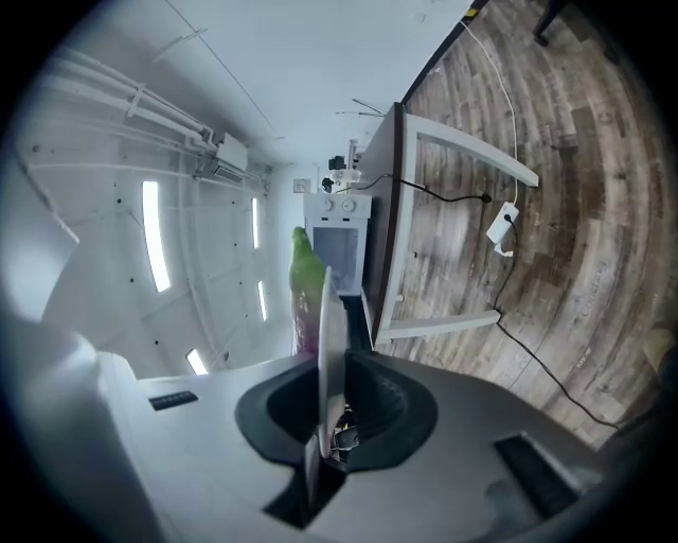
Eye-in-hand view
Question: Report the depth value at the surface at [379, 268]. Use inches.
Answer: 18.9 in

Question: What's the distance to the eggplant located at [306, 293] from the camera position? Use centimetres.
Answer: 10.6 cm

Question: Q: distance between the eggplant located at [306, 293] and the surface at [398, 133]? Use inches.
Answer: 17.8 in

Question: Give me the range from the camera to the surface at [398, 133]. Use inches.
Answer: 12.6 in

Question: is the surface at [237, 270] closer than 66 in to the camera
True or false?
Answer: false

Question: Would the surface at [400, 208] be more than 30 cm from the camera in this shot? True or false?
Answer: true

